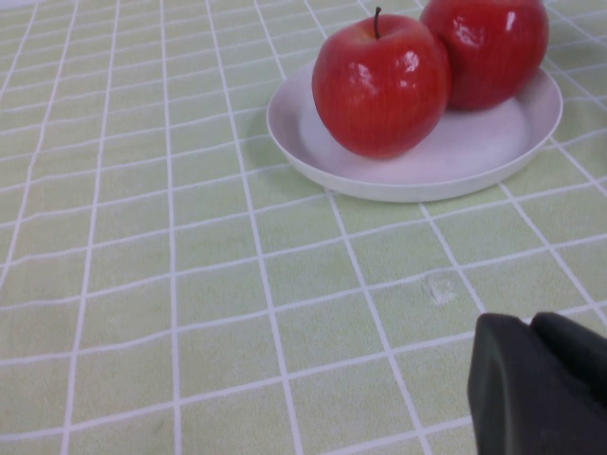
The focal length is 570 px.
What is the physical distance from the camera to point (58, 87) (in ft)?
1.652

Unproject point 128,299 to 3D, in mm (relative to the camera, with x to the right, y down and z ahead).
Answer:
(-90, 34, 303)

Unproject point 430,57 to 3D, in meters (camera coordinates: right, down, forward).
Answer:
(0.070, -0.096, 0.310)

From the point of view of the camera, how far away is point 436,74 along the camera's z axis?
313 millimetres

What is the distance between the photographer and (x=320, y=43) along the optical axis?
0.499 meters

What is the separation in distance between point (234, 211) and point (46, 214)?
124mm

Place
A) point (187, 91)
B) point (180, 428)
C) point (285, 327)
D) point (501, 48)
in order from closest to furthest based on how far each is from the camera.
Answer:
point (180, 428) < point (285, 327) < point (501, 48) < point (187, 91)

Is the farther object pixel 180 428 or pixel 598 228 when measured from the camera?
pixel 598 228

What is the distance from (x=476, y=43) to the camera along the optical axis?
1.106ft

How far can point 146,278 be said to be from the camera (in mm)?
313

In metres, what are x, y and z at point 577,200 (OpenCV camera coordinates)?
(0.149, -0.019, 0.310)

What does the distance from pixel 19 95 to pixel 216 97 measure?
0.613 feet

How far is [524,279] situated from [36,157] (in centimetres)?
34.2

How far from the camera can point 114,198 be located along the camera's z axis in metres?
0.371

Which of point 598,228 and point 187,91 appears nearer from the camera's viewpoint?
point 598,228

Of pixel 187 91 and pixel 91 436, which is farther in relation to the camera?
pixel 187 91

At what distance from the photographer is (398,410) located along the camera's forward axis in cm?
23.5

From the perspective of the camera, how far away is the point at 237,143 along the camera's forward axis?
399 mm

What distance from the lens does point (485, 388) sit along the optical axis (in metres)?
0.104

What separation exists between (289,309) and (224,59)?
0.296m

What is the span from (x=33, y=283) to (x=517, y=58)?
307 mm

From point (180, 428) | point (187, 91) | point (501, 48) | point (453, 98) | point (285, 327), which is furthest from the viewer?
point (187, 91)

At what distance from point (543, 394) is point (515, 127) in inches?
12.30
